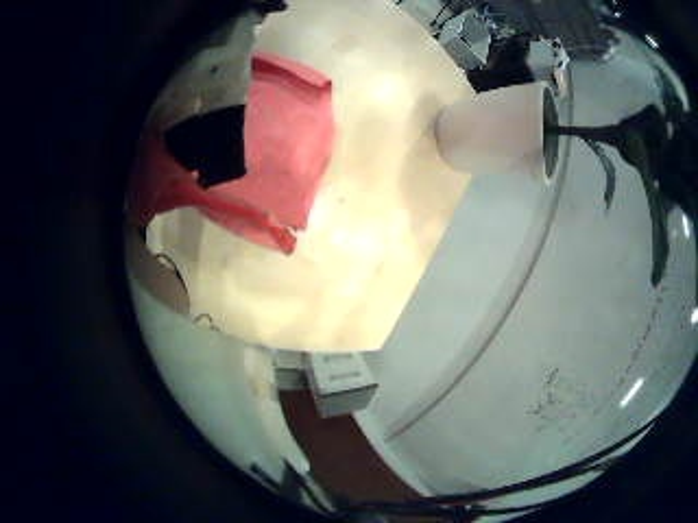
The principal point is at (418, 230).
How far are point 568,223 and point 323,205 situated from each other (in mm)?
852

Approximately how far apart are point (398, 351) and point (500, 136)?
3.907ft

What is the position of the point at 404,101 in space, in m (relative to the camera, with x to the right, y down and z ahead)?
(-0.026, -0.238, 0.252)

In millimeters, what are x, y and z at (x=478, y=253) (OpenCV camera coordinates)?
(303, 119, 793)

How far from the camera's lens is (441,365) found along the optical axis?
706mm

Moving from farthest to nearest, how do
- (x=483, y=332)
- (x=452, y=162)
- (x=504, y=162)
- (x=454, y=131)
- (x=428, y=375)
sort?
(x=428, y=375), (x=483, y=332), (x=452, y=162), (x=454, y=131), (x=504, y=162)

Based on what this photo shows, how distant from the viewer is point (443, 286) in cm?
86.2

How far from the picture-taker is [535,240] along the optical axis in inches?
24.76

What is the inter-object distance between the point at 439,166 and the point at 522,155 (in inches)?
7.20

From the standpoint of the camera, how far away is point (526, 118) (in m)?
0.171

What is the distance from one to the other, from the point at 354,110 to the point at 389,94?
0.237 ft

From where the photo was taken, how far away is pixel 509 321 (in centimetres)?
59.3

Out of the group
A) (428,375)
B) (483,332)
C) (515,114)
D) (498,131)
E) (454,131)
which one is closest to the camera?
(515,114)

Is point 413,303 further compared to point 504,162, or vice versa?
point 413,303

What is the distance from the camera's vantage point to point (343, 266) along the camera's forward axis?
284 mm

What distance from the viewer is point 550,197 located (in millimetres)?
625

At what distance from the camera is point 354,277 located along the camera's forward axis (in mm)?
304

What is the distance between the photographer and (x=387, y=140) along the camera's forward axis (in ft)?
0.857

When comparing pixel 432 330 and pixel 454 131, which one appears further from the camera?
pixel 432 330

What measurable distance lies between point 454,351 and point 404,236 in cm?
72.3

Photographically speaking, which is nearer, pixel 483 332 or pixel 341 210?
pixel 341 210

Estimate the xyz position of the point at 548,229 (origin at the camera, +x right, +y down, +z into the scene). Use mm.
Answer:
(569, -2, 600)

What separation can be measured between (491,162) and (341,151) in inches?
9.78
